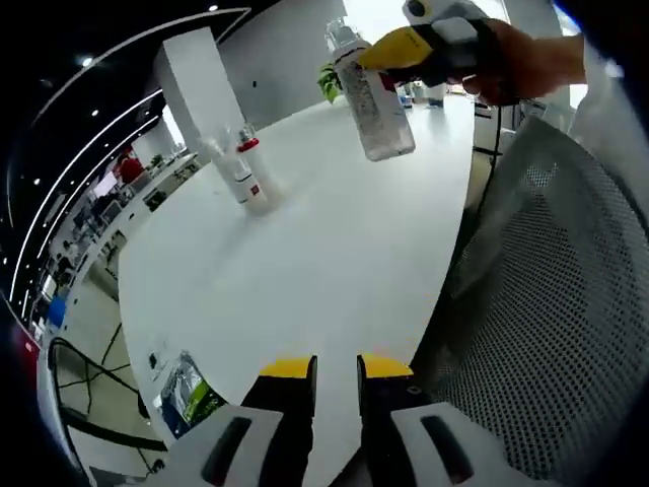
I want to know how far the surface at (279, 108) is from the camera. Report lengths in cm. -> 256.3cm
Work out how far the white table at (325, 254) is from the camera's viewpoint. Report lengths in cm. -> 26.9cm
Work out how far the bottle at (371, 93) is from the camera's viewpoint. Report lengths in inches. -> 3.9in
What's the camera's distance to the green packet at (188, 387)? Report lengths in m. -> 0.180m
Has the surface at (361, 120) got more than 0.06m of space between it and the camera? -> Yep
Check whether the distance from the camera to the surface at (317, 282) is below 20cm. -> Nope
